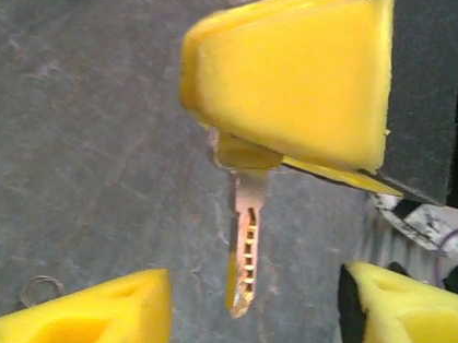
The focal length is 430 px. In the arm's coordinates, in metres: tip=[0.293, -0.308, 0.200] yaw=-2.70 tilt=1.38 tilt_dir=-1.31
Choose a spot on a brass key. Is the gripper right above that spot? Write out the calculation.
Brass key: at (247, 241)
Going straight down, the gripper lands at: (257, 286)
Gap right in the image ~ -0.008 m
Gap up in the image ~ 0.005 m
Image right, in the arm's axes = (cos(yaw), sin(yaw)) = (cos(-2.70), sin(-2.70)) = (-0.904, -0.427)
Image up, in the arm's axes = (-sin(yaw), cos(yaw)) = (0.427, -0.904)
Move = gap right * image right + gap up * image up = -0.008 * (-0.904, -0.427) + 0.005 * (0.427, -0.904) = (0.009, -0.001) m
New position = tip + move = (0.293, -0.308) + (0.009, -0.001) = (0.302, -0.309) m
Distance to move = sqrt(0.009**2 + (-0.001)**2) = 0.009 m
Lined up (within 0.02 m)? 0.009 < 0.02, so yes
